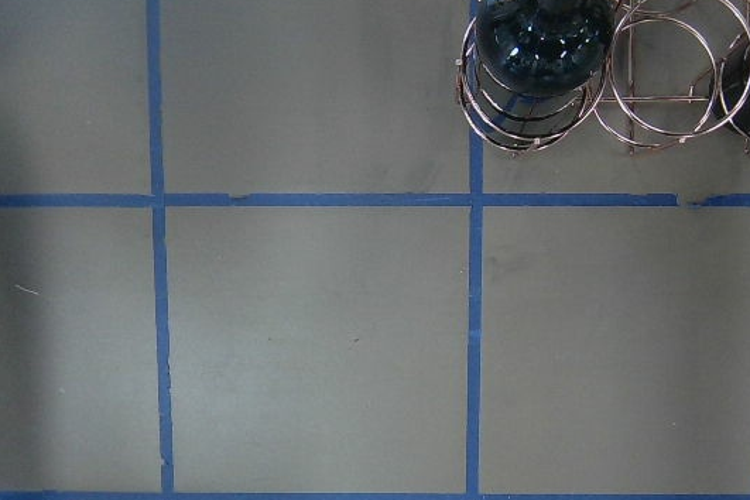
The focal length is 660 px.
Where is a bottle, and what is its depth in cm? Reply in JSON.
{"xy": [544, 13], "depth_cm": 30.7}
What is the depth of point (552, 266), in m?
0.51
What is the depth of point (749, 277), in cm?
51.3
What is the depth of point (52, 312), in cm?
51.7
